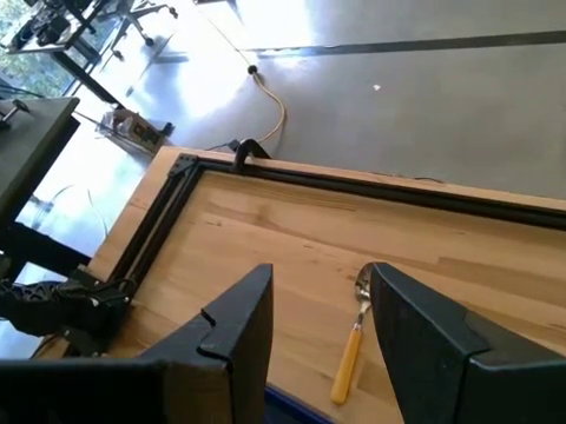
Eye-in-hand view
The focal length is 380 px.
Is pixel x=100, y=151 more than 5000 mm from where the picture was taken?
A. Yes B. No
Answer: B
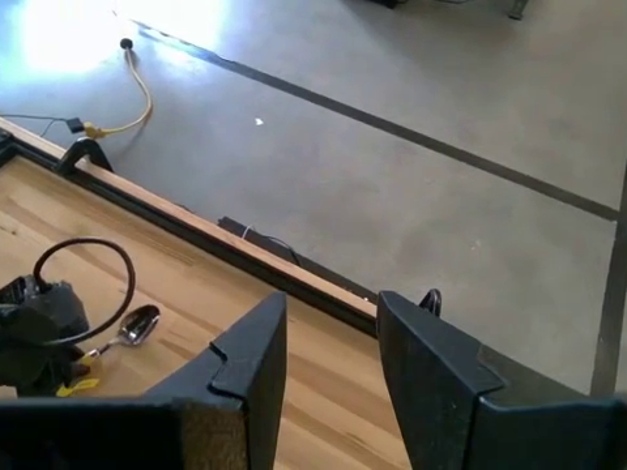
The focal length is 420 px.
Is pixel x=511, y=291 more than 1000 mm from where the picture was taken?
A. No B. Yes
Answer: B
